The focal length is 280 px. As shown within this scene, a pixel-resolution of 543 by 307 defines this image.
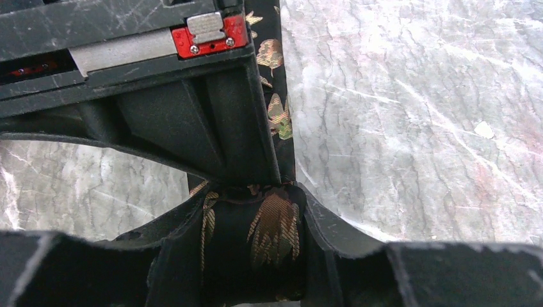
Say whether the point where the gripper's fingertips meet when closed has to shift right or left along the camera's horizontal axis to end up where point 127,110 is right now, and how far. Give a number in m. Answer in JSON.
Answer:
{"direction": "left", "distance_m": 0.048}

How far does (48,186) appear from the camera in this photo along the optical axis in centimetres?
16.7

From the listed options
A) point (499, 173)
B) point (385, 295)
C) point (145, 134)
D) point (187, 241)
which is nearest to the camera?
point (385, 295)

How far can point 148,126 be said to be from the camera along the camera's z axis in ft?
0.357

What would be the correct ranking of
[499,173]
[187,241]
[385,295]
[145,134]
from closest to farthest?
[385,295], [187,241], [145,134], [499,173]

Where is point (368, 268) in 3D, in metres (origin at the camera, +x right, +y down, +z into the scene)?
(0.015, 0.017, 0.041)

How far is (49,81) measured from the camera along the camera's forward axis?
0.274 ft

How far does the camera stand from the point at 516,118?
0.157 m

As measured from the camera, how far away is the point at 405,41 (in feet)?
0.578

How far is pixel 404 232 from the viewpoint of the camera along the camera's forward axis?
0.144 meters

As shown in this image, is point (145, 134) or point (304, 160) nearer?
point (145, 134)

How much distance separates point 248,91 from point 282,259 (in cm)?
6.2

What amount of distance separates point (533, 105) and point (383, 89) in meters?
0.084

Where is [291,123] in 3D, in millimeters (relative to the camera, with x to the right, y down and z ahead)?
(13, -19, 166)

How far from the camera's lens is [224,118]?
106 millimetres

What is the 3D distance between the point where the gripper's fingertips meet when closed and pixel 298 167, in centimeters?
2.6

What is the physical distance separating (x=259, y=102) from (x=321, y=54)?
9.9cm

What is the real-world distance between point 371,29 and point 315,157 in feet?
0.316

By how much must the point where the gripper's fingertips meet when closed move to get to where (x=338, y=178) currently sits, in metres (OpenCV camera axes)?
(0.044, -0.004, 0.006)

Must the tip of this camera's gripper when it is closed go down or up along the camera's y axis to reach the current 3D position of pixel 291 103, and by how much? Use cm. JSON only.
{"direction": "up", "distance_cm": 4.9}

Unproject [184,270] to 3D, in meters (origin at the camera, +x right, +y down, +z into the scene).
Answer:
(-0.023, 0.030, 0.072)

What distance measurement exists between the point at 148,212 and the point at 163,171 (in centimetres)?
2.4

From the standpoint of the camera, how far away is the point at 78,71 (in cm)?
8.2

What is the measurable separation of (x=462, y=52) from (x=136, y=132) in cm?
19.2

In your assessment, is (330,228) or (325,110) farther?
(325,110)

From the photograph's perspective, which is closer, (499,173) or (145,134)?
(145,134)

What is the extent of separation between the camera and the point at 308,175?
0.157 m
